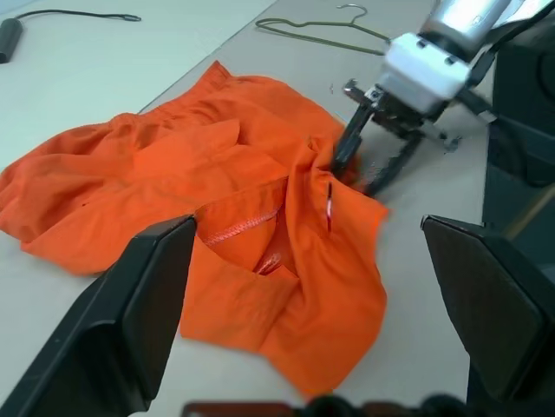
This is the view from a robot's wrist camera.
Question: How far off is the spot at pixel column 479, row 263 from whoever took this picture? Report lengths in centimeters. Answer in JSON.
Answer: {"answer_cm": 7.8}

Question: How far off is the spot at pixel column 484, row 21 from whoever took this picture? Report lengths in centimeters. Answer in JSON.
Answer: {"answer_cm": 24.9}

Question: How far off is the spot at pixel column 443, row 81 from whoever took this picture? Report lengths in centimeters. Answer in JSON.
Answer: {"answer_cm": 22.9}

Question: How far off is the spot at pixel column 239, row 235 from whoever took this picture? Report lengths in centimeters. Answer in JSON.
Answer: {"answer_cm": 25.0}

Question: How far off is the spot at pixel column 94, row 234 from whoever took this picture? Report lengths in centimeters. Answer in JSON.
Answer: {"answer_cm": 24.8}

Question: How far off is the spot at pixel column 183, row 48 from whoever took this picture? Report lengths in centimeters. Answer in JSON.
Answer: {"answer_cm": 50.2}

